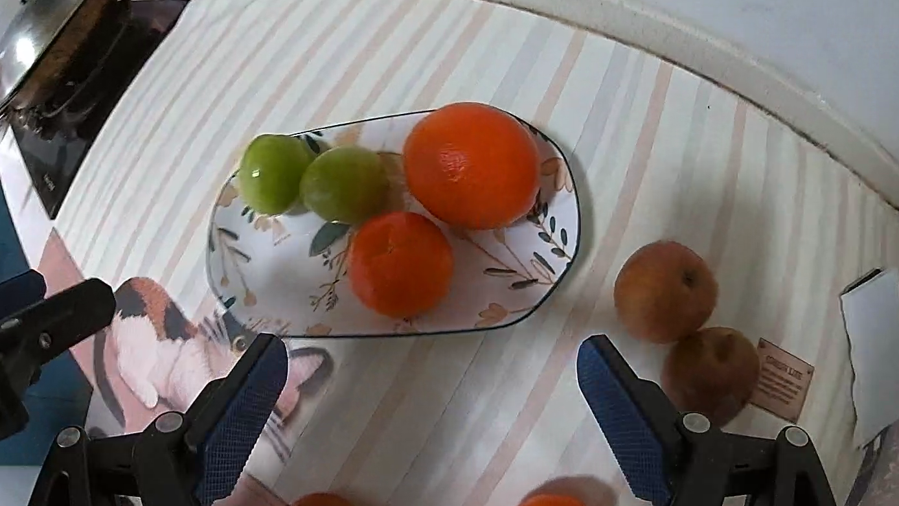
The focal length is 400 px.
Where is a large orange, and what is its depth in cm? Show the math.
Position in the image: (471, 166)
Opposite edges: (403, 166), (540, 166)
Size in pixels = 540 − 403 = 137 px
Physical size ≈ 8.0 cm
Distance from the camera = focal length × physical size ÷ size in pixels = 400 × 8.0 ÷ 137 = 23.4 cm
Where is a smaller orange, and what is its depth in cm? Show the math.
Position in the image: (399, 263)
Opposite edges: (401, 211), (401, 319)
Size in pixels = 319 − 211 = 108 px
Physical size ≈ 6.5 cm
Distance from the camera = focal length × physical size ÷ size in pixels = 400 × 6.5 ÷ 108 = 24.1 cm
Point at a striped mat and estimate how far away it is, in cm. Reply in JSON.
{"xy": [369, 49], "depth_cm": 36.1}
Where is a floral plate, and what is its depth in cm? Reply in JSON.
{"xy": [557, 230], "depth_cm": 25.4}
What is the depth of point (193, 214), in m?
0.339
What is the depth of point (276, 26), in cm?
40.3
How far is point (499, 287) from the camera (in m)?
0.258
